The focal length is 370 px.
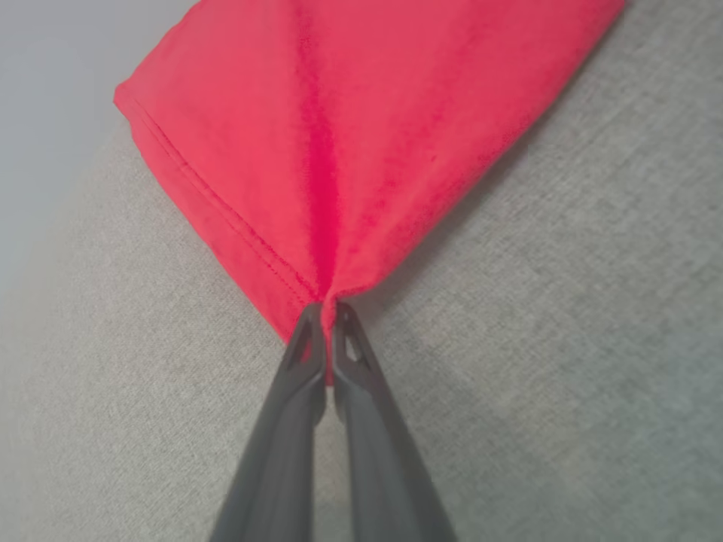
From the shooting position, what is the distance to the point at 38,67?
0.414 meters

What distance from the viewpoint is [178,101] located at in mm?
199

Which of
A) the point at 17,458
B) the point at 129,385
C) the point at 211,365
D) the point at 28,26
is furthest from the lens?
the point at 28,26

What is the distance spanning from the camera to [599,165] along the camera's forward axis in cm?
11.3

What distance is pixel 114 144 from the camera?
0.263m

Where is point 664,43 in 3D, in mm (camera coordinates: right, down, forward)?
(92, -69, 115)

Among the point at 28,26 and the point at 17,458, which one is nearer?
the point at 17,458

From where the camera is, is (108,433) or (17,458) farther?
(17,458)

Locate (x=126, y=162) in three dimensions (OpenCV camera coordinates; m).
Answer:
(-0.161, -0.075, 0.243)

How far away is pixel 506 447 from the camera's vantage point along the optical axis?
0.104 metres

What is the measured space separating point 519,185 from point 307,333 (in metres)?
0.081

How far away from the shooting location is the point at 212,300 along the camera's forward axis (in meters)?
0.162

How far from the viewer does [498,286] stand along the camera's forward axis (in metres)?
0.115

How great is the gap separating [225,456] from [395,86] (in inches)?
6.23

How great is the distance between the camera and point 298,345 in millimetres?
89

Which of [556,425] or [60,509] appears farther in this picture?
[60,509]

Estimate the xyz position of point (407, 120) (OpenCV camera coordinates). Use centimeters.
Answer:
(1.7, -5.5, 13.8)

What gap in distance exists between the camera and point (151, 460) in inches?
6.08

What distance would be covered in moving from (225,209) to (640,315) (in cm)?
15.3

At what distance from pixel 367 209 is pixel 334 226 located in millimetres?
14

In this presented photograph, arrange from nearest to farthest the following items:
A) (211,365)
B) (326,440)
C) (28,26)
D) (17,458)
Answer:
(326,440)
(211,365)
(17,458)
(28,26)

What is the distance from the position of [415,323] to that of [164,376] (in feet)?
0.398

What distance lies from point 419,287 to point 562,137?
0.064m
